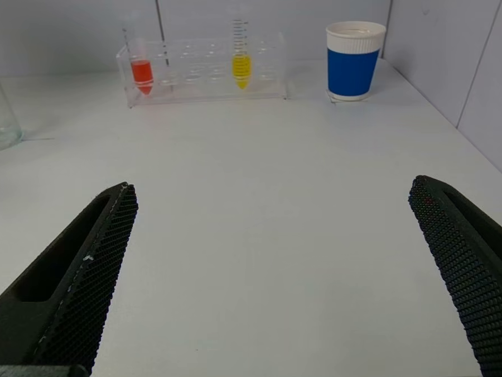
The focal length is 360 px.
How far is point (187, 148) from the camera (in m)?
0.44
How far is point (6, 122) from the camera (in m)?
0.45
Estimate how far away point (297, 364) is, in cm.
22.3
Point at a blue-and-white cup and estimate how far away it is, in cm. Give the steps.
Pixel: (355, 37)
Edges: (327, 61), (376, 61)
Size in pixels = 376 - 327 = 49 px
Actual size: about 6.4 cm
Distance from the camera = focal length * actual size / size in pixels = 360 * 6.4 / 49 = 47.0 cm
